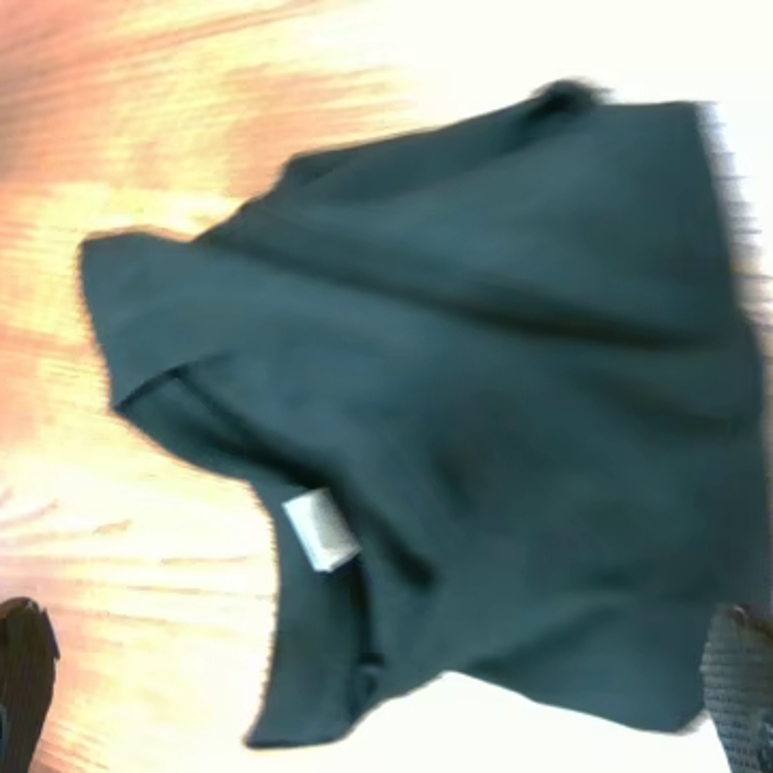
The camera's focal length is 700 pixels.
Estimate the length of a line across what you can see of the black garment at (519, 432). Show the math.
Physical size: about 16.9 cm
Edge pixels: (266, 501), (761, 367)
Size in the image = sqrt((761 - 266)^2 + (501 - 367)^2) = 513 px
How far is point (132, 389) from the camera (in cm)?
22.8
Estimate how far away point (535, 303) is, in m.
0.20
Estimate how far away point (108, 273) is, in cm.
22.0
